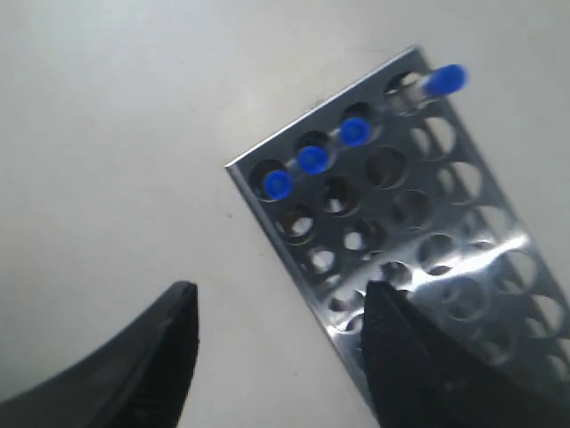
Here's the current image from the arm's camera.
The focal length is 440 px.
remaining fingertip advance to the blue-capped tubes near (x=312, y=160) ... 3.0 in.
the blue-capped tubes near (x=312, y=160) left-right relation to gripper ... Right.
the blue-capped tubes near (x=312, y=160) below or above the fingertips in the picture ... Above.
